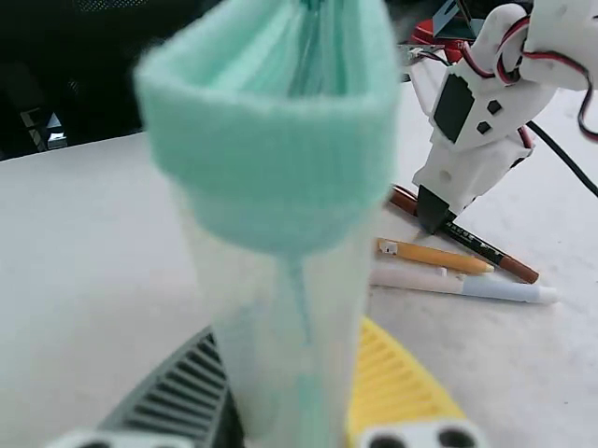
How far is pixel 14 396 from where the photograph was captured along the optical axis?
23.9 cm

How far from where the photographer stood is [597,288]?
0.934 feet

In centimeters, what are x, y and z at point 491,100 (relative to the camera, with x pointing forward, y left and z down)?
(24.9, -11.3, -7.4)

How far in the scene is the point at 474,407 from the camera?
22.8cm

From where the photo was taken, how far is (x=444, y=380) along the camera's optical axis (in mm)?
240

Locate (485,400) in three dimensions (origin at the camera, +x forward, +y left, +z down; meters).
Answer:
(0.231, -0.101, 0.095)

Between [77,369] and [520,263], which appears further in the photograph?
[520,263]

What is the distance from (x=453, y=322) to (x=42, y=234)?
1.035ft

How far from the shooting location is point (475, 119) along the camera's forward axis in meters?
0.26

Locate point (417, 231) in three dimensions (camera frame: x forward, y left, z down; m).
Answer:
(0.330, -0.092, 0.004)

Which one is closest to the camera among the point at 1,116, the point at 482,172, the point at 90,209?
the point at 482,172

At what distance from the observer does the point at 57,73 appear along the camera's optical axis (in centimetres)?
53.6

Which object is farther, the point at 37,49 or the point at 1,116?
the point at 1,116

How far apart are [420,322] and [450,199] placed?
0.09 m

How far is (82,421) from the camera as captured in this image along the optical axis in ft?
0.75

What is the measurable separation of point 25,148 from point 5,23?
1048mm

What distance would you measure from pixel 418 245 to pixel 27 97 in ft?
4.74

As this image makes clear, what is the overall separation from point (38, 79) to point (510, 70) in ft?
1.83

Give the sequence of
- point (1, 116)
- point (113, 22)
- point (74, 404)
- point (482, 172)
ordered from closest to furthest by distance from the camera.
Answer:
1. point (74, 404)
2. point (482, 172)
3. point (113, 22)
4. point (1, 116)

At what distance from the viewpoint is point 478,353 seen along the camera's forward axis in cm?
25.2

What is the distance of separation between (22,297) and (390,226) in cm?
27.1

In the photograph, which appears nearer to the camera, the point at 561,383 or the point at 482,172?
the point at 561,383

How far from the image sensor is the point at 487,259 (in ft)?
1.00
